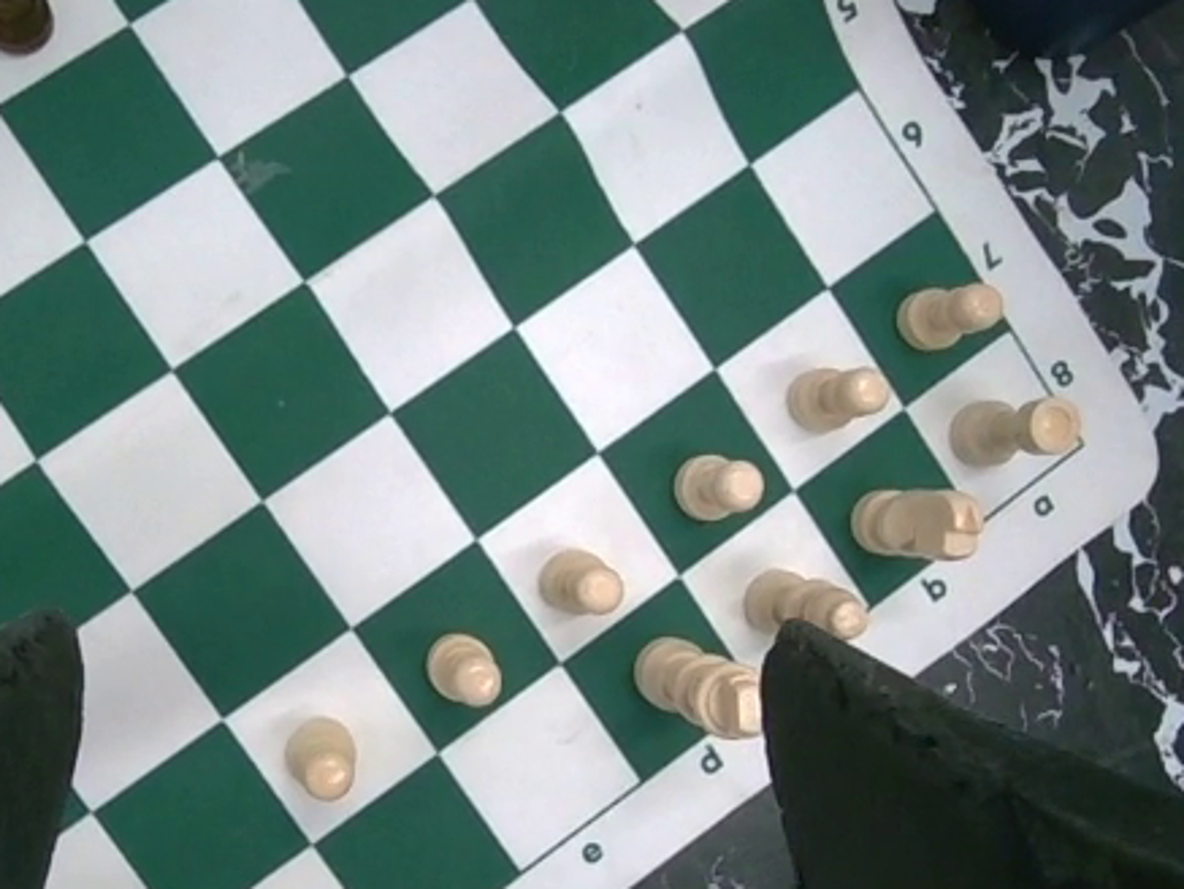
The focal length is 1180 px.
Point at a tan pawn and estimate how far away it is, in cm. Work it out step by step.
Position in the image: (949, 313)
Edge pixels: (897, 325), (1002, 310)
Size in pixels = √((1002 − 897)² + (325 − 310)²) = 106 px
Real size ≈ 2.6 cm
Distance from the camera = focal length × real size / size in pixels = 1180 × 2.6 / 106 = 28.9 cm
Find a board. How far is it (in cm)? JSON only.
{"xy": [191, 342], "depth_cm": 27.5}
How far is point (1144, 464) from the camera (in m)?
0.310
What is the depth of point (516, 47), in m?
0.286
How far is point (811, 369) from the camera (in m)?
0.297
